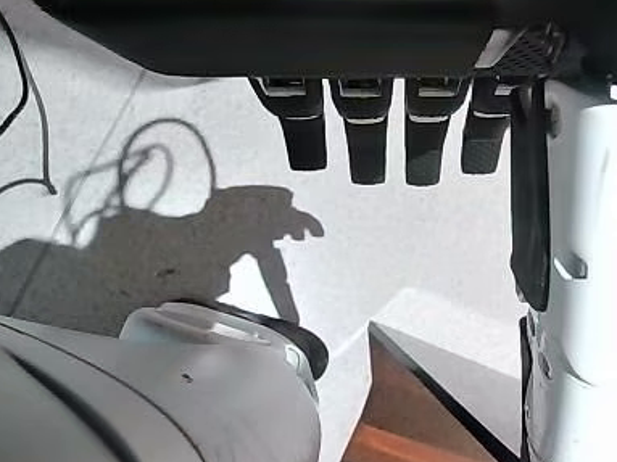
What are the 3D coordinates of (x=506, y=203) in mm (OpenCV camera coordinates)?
(266, -36, 668)

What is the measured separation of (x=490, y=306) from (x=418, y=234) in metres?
0.133

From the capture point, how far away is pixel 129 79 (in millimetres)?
597

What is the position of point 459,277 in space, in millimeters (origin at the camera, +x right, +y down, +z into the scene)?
(192, 60, 640)

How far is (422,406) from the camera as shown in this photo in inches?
23.70

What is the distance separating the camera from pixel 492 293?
0.645m

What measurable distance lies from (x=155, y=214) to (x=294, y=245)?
147 mm

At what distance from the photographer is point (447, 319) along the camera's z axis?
0.629 m

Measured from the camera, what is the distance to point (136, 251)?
1.893ft

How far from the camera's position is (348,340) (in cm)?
60.4

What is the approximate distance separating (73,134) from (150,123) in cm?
7.3

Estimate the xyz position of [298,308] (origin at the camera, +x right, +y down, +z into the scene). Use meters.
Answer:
(-0.008, 0.087, 0.599)

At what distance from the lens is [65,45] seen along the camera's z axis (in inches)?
23.33

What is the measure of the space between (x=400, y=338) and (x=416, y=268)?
0.338 feet

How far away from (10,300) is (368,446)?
0.387 meters

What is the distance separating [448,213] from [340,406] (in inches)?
10.50

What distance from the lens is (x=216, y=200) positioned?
1.961 feet

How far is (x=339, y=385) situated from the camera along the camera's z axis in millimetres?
595
